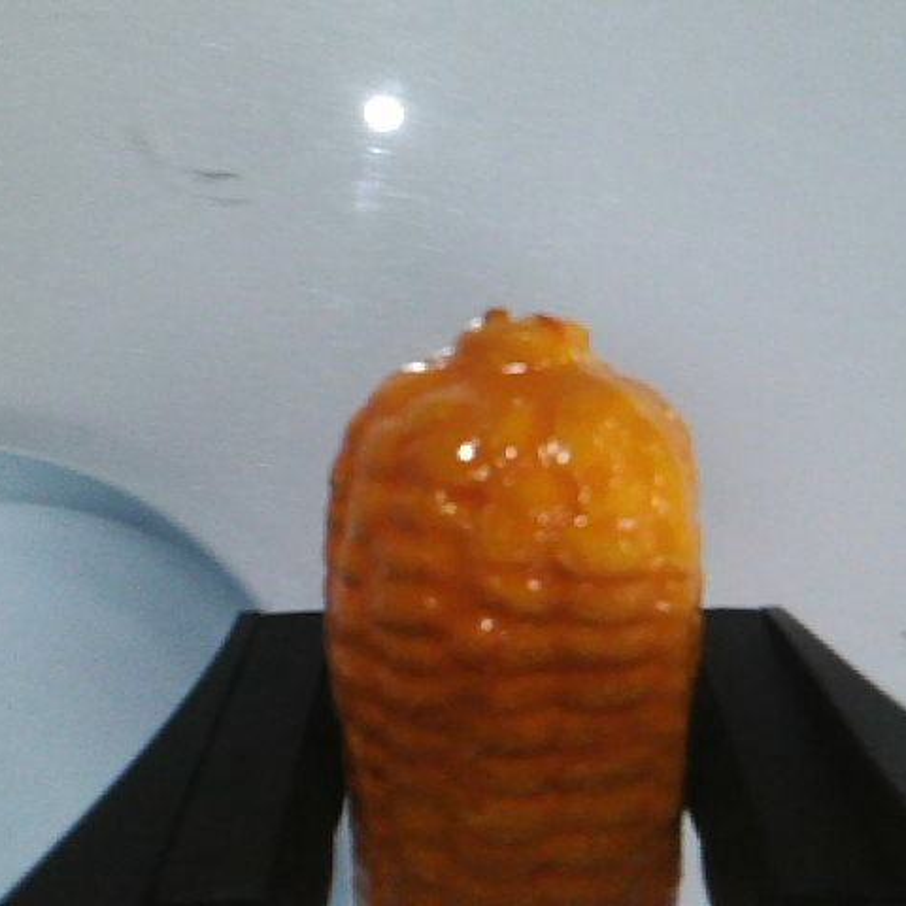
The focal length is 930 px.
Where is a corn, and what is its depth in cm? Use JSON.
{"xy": [516, 576], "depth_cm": 8.9}
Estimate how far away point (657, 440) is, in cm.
21.8
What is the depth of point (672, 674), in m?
0.097
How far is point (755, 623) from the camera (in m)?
0.108
